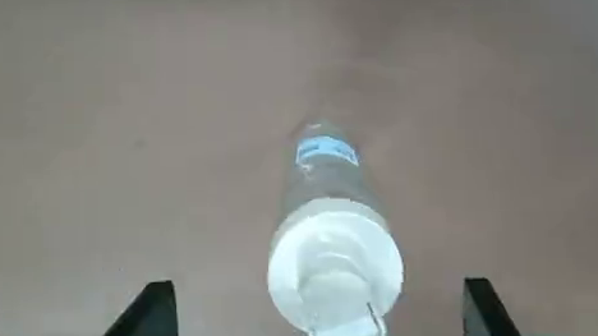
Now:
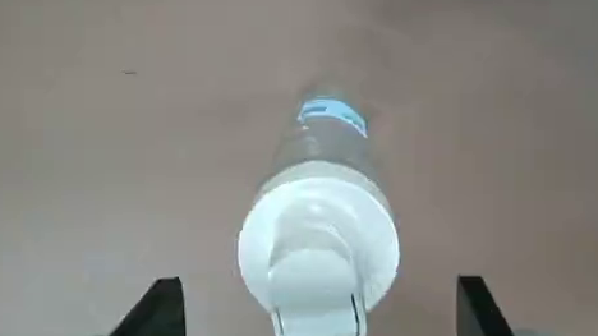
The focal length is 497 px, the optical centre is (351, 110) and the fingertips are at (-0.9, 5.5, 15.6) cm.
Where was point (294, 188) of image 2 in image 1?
[305, 225]
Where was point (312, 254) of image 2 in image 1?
[329, 277]
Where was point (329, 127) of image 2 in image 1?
[324, 165]
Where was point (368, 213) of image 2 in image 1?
[370, 235]
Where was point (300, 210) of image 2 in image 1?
[313, 242]
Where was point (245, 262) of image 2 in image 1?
[276, 294]
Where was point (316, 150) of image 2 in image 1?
[317, 188]
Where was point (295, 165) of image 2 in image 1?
[303, 205]
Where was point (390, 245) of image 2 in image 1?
[394, 258]
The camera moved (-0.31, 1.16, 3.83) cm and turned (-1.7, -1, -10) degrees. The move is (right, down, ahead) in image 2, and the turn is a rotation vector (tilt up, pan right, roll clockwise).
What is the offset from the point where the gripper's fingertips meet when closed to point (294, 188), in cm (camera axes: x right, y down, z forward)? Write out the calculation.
Match in image 1: (305, 225)
Lens distortion: small
Without the rotation = (305, 225) rotated by (1.7, 1, 10) degrees = (296, 201)
Shift in y = 201 - 188 = 13 px
Pixels from centre = 201 - 110 = 91 px
Depth = (focal length · move down - pixels from centre · move ahead) / shift = (497 · 1.16 - 91 · 3.83) / 13 = (576.52 - 348.53) / 13 = 227.99 / 13 = 17.5 cm
Right of the camera = (x - centre x) · depth / focal length = (294 - 351) · 17.5 / 497 = -2.0 cm
Down from the camera = (y - centre y) · depth / focal length = (188 - 110) · 17.5 / 497 = 2.7 cm
Offset = (right, down, depth) - fingertips = (-2.0, 2.7, 17.5) - (-0.9, 5.5, 15.6) = (-1.1, -2.8, 1.9) cm
Between the fingers? no
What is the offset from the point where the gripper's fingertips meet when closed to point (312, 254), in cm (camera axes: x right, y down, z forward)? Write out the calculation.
Match in image 1: (329, 277)
Lens distortion: small
Without the rotation = (329, 277) rotated by (1.7, 1, 10) degrees = (311, 255)
Shift in x = 311 - 312 = -1 px, too small to triangulate
Depth by eye ≈ 14.1 cm
Right of the camera = (x - centre x) · depth / focal length = (312 - 351) · 14.1 / 497 = -1.1 cm
Down from the camera = (y - centre y) · depth / focal length = (254 - 110) · 14.1 / 497 = 4.1 cm
Offset = (right, down, depth) - fingertips = (-1.1, 4.1, 14.1) - (-0.9, 5.5, 15.6) = (-0.2, -1.4, -1.5) cm
Between the fingers? maybe
